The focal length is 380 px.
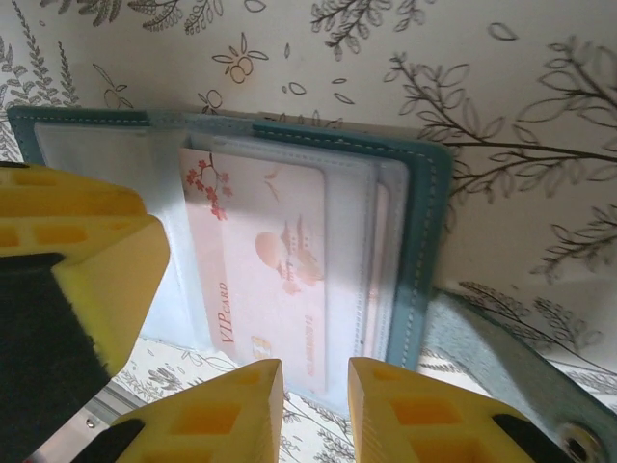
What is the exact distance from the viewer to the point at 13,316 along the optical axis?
7.1 centimetres

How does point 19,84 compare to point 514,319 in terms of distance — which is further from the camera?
point 19,84

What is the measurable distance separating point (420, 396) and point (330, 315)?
0.182ft

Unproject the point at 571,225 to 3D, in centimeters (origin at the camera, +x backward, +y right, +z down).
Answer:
(-8.3, 5.8, -0.1)

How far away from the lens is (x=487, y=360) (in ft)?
0.338

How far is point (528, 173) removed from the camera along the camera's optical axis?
3.26 inches

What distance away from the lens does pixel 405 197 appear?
0.321 ft

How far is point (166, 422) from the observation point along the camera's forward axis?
0.062 metres

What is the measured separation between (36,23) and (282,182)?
125mm

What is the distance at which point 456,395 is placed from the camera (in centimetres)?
6.9

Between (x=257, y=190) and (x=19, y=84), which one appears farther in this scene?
(x=19, y=84)

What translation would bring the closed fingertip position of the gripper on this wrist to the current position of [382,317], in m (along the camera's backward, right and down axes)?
(-0.024, 0.021, -0.009)

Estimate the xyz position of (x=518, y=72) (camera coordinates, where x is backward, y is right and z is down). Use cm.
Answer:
(-7.6, 4.2, -3.2)

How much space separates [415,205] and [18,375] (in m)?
0.096

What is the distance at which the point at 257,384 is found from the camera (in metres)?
0.076

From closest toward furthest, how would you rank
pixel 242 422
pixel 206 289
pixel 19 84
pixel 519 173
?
pixel 242 422, pixel 519 173, pixel 206 289, pixel 19 84

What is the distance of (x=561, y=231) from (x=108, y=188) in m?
0.126

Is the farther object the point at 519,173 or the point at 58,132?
the point at 58,132

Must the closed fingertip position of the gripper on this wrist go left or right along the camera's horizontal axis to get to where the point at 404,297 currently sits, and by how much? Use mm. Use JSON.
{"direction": "right", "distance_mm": 26}

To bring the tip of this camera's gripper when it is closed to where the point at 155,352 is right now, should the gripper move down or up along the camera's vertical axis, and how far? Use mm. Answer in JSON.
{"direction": "down", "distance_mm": 35}

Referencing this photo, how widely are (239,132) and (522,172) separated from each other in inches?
3.04

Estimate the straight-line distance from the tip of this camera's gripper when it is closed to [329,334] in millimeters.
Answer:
35

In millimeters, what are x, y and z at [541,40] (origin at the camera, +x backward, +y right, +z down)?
(-72, 45, -37)

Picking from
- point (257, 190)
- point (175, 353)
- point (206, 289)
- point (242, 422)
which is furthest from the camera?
point (175, 353)

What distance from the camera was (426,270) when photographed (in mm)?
105

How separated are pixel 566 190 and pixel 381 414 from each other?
0.061 m

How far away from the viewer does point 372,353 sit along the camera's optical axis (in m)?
0.124
